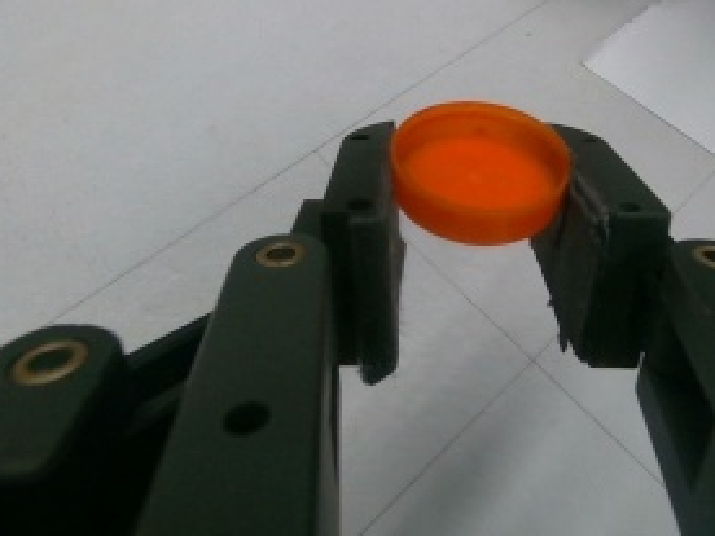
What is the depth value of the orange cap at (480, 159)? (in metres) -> 0.107 m
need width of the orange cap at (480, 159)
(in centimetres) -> 3.1 cm
